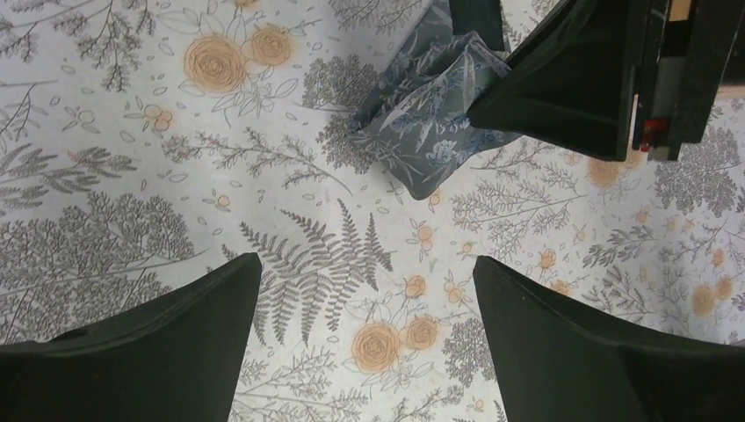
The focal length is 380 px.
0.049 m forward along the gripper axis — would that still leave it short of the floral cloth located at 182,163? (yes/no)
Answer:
yes
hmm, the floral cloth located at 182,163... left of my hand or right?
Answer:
Left, judging by the image.
